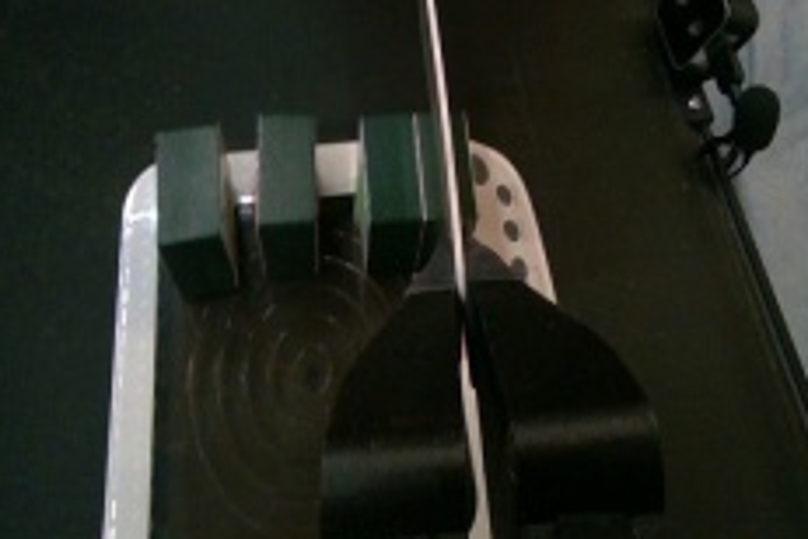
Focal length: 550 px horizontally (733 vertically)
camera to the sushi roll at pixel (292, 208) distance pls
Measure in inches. 7.8
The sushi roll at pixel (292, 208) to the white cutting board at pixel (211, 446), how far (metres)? 0.071
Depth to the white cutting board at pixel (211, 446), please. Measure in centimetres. 19.7
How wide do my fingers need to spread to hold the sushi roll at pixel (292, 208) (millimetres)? 20
